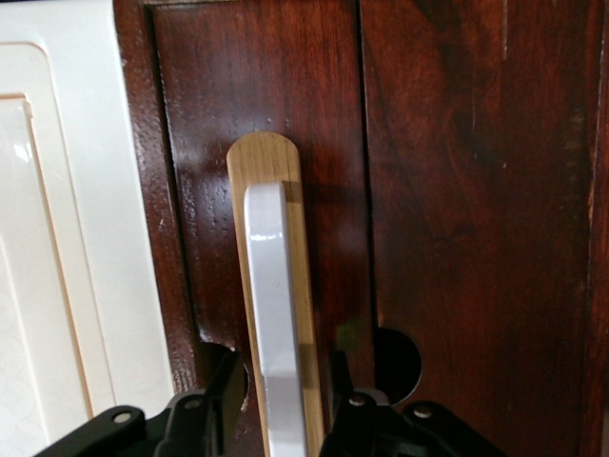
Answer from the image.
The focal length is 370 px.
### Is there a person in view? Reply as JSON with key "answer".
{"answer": "no"}

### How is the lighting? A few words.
Dim, with some glare

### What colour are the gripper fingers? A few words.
Black

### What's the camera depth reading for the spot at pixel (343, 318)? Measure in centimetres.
16.7

